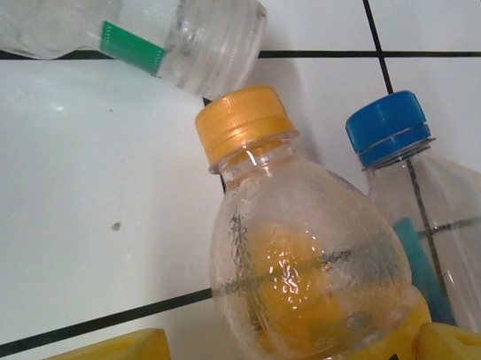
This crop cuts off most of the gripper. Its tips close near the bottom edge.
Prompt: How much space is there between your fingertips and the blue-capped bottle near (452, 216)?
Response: About 77 mm

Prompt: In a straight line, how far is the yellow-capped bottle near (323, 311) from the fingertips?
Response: About 14 mm

